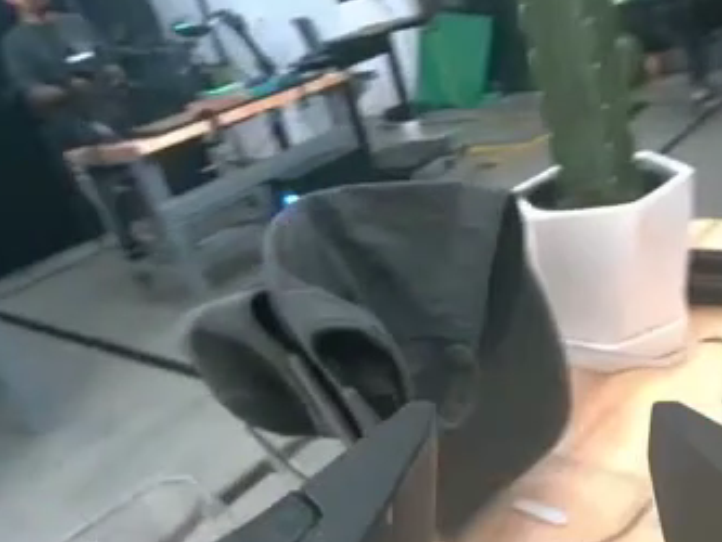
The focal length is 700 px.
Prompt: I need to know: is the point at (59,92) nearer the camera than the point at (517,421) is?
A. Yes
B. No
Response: B

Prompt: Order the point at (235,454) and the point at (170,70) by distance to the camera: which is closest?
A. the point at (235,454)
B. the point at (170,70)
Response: A

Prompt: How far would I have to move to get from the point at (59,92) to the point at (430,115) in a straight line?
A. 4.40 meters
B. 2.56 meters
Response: B

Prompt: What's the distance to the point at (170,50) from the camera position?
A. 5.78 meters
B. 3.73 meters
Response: B

